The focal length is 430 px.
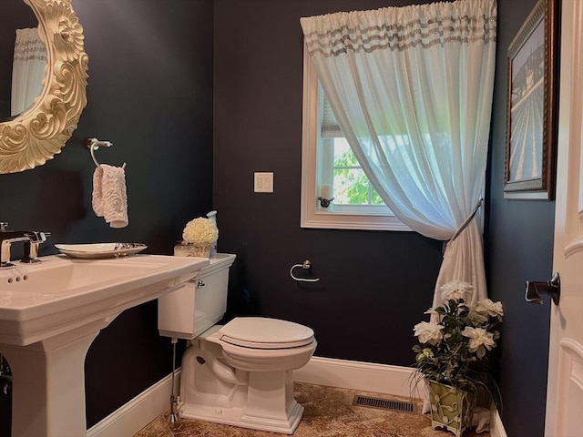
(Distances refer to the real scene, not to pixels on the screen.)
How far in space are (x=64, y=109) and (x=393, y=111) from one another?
5.09 feet

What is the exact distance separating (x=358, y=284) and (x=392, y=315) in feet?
0.83

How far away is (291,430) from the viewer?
6.62 ft

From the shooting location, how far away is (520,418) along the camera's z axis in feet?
4.80

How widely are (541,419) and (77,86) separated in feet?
6.01

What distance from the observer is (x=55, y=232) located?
157 centimetres

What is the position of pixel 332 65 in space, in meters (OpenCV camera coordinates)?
(0.22, -0.84, 2.34)

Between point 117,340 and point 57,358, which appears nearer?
point 57,358

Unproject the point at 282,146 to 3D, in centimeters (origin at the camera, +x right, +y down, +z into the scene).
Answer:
(-5, -44, 257)

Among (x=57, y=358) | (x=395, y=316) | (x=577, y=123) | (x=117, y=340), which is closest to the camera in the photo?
(x=577, y=123)

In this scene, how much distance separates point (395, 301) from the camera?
242 cm

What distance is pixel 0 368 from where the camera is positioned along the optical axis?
1281 millimetres

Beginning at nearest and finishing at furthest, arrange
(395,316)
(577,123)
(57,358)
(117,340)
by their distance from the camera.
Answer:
(577,123), (57,358), (117,340), (395,316)

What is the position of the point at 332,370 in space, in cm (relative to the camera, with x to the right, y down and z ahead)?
(24, 90, 251)

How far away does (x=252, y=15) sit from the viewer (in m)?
2.59

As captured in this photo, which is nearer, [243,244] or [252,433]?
[252,433]

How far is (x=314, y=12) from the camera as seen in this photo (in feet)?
8.10

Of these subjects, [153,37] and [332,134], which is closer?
[153,37]

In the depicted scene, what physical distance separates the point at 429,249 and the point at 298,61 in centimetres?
132

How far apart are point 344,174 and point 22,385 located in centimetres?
192

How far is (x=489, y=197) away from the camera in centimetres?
219

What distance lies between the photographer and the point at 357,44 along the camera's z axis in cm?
231

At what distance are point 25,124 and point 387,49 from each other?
1737 mm
